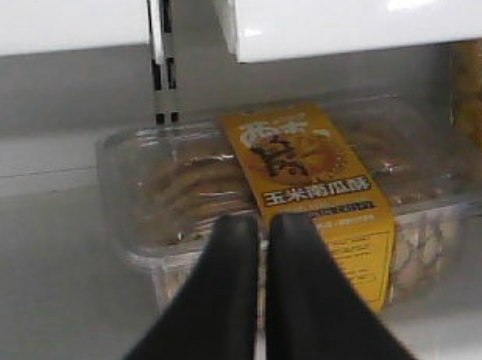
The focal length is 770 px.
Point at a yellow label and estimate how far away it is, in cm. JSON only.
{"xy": [298, 161], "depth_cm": 48.4}
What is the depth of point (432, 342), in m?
0.469
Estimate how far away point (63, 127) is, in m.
0.617
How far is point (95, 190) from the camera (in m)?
0.631
